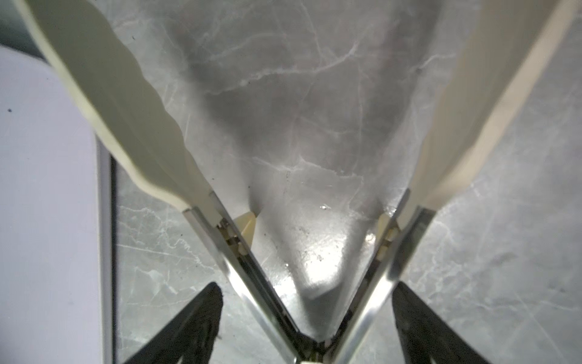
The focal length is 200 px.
- is the point at (332, 125) nearer to camera compared to the point at (281, 232)
- Yes
- closer to camera: the point at (113, 212) or the point at (530, 252)? Reply in plain English.
- That would be the point at (530, 252).
- If I'm looking through this camera, how far away is the point at (308, 39) in cm? Reply in plain English.
- That's 9.9 cm.
- What's the depth of the point at (395, 189) in this frame in cm? Reply in plain English.
- The camera is 11.1 cm from the point at (395, 189).
